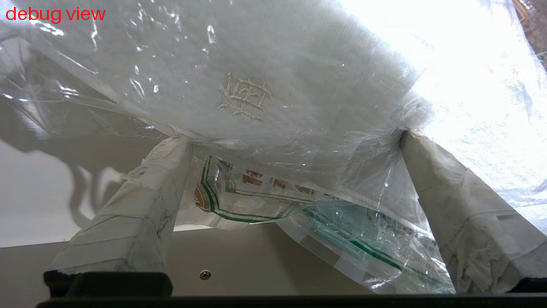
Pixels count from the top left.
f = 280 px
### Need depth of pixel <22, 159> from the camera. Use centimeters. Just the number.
15.0

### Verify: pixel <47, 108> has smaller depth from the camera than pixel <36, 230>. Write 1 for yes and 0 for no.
1

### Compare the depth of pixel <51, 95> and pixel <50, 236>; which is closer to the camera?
pixel <51, 95>

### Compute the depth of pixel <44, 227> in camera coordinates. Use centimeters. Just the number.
17.5

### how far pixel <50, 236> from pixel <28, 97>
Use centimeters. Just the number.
9.5

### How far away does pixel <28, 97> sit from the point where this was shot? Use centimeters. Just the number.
13.6

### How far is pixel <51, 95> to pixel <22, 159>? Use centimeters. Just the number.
4.4

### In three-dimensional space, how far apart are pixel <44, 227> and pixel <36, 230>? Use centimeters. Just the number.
0.5

